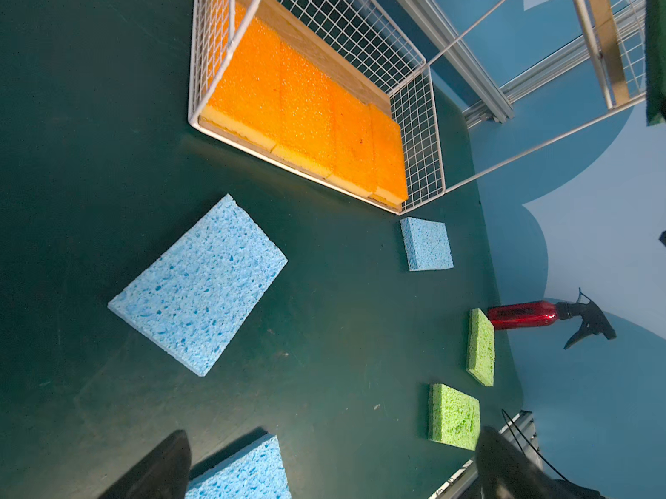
What's the depth of the surface at x=565, y=306 in this frame (cm)?
Answer: 52.3
If I drew a straight line from the surface at x=569, y=325 to the red spray bottle located at x=522, y=316, how long would it be (cm)?
Answer: 16.4
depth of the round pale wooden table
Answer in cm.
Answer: not in view
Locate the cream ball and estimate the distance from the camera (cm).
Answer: can't see any cream ball
